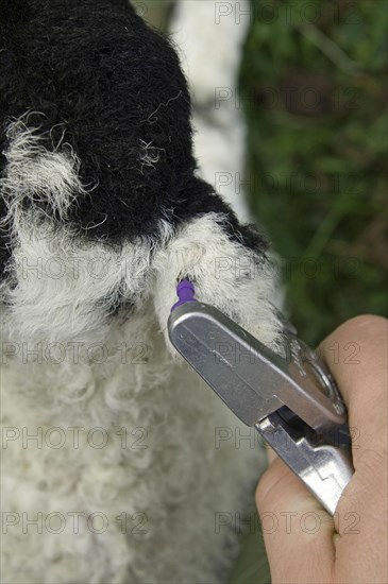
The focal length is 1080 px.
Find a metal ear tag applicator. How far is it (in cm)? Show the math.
Pixel: (270, 391)
Edges: (176, 289), (351, 476)
Span in the image = sqrt((351 - 176)^2 + (476 - 289)^2) = 256 px
Physical span: about 9.5 cm
Distance from the camera = focal length * physical span / span in the image = 1080 * 9.5 / 256 = 40.1 cm
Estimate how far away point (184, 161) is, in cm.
37.4
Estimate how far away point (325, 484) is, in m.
0.427
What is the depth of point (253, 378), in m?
0.389
